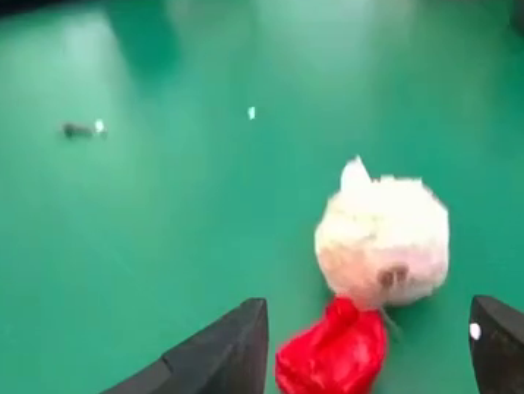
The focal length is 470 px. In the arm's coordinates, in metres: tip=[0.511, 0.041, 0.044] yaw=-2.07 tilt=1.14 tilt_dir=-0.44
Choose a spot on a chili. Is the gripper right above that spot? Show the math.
Chili: pixel (332, 362)
Spot straight below the gripper: (371, 381)
Error right in the picture ≈ -0.011 m
Error up in the picture ≈ 0.003 m
Picture right, in the arm's axes = (cos(yaw), sin(yaw)) = (cos(-2.07), sin(-2.07)) = (-0.479, -0.878)
Picture up, in the arm's axes = (-sin(yaw), cos(yaw)) = (0.878, -0.479)
Move = error right * picture right + error up * picture up = -0.011 * (-0.479, -0.878) + 0.003 * (0.878, -0.479) = (0.008, 0.008) m
Target = tip + move = (0.511, 0.041) + (0.008, 0.008) = (0.519, 0.049) m
Distance to move = sqrt(0.008^2 + 0.008^2) = 0.011 m
Lined up (within 0.02 m)? 0.011 < 0.02, so yes
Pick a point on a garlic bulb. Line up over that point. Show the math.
Garlic bulb: pixel (382, 240)
Spot straight below the gripper: (371, 381)
Error right in the picture ≈ 0.006 m
Error up in the picture ≈ 0.037 m
Picture right, in the arm's axes = (cos(yaw), sin(yaw)) = (cos(-2.07), sin(-2.07)) = (-0.479, -0.878)
Picture up, in the arm's axes = (-sin(yaw), cos(yaw)) = (0.878, -0.479)
Move = error right * picture right + error up * picture up = 0.006 * (-0.479, -0.878) + 0.037 * (0.878, -0.479) = (0.030, -0.023) m
Target = tip + move = (0.511, 0.041) + (0.030, -0.023) = (0.541, 0.018) m
Distance to move = sqrt(0.030^2 + (-0.023)^2) = 0.038 m
Already lined up (within 0.02 m)? 0.038 >= 0.02, so no
